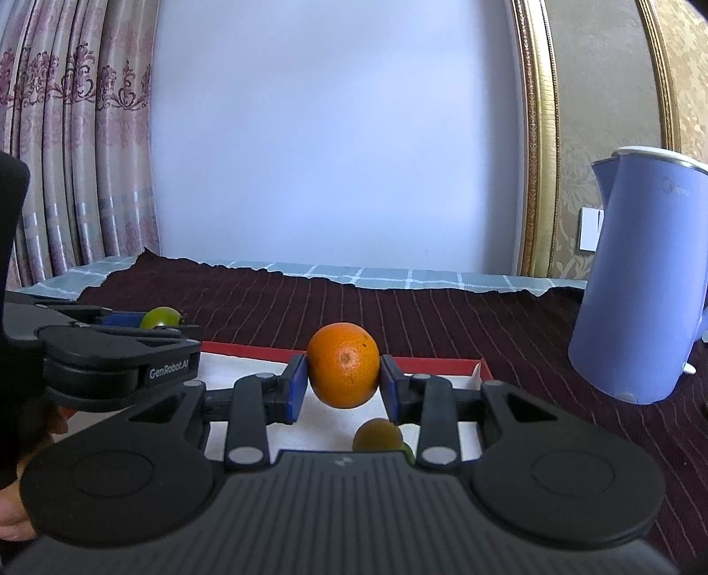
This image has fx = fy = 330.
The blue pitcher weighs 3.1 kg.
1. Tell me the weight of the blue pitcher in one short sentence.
The blue pitcher weighs 3.1 kg.
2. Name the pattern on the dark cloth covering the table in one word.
Striped
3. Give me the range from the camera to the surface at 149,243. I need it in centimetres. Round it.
roughly 113 cm
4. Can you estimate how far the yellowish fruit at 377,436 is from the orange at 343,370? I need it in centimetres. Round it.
roughly 6 cm
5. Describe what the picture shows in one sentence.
A black gripper holds an orange above a white tray with a red rim on a table covered with dark striped cloth, with a blue pitcher on the right and a patterned curtain in the background.
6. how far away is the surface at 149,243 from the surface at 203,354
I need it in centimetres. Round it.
roughly 108 cm
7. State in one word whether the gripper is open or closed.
Closed
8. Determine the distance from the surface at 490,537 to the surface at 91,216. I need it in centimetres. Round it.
roughly 119 cm
